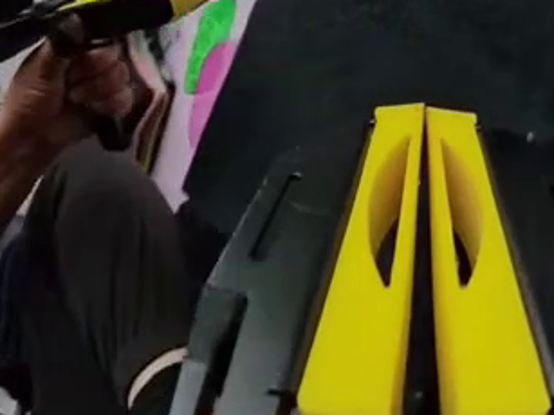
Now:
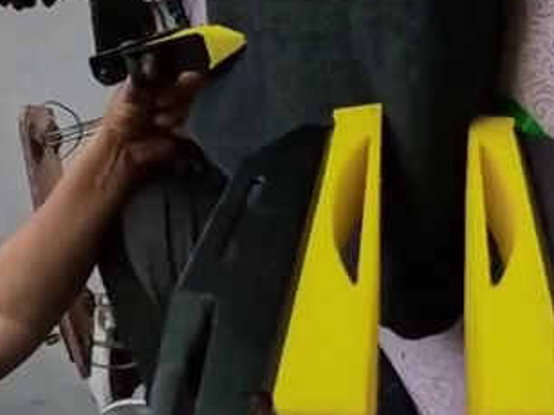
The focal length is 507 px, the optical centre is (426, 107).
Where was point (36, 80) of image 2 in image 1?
out of view
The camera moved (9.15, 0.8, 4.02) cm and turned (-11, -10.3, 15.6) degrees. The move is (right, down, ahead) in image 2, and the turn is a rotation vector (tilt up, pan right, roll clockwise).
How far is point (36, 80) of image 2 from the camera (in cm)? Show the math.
Match in image 1: out of view, so can't triangulate
Depth by eye ≈ 192.0 cm
